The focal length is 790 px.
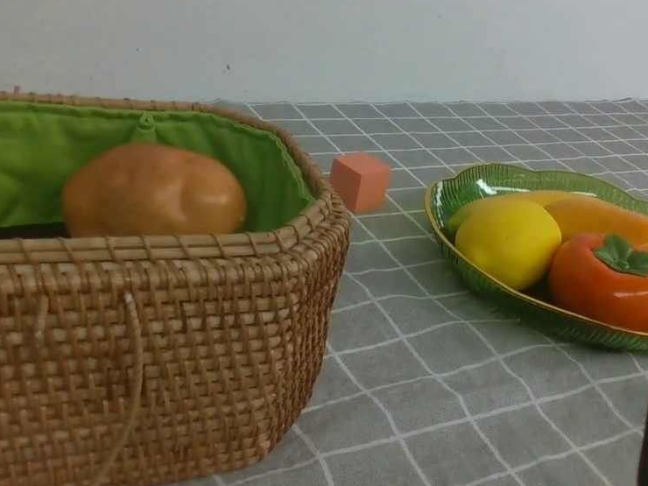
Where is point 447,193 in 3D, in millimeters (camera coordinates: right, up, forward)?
(97, 39, 617)

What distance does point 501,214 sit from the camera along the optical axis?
555 mm

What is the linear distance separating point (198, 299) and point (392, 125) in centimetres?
53.2

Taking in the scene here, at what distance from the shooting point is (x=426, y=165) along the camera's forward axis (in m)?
0.736

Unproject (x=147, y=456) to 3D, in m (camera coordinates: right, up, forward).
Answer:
(-0.077, -0.094, 0.357)

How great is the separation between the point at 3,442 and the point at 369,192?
0.361m

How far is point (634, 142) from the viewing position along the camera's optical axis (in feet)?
2.983

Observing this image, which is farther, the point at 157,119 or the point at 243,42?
the point at 243,42

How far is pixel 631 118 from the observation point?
0.995 meters

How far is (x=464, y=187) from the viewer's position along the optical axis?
63.6 cm

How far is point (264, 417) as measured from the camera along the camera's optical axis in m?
0.375

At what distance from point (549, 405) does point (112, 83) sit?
1.623 ft

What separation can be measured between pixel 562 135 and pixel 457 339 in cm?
47.1

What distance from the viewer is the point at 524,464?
41.6cm

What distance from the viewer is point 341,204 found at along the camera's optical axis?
38.3 cm

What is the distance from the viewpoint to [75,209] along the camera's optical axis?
1.295ft

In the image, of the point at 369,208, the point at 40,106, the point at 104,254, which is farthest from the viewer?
the point at 369,208

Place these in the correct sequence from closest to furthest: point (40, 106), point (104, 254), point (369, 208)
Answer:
point (104, 254) → point (40, 106) → point (369, 208)

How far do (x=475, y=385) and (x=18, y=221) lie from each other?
0.884ft

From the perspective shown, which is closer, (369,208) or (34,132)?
(34,132)

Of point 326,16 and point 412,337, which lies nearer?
point 412,337

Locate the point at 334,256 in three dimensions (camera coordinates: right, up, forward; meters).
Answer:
(0.005, -0.006, 0.363)

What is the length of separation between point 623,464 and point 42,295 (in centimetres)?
31.1
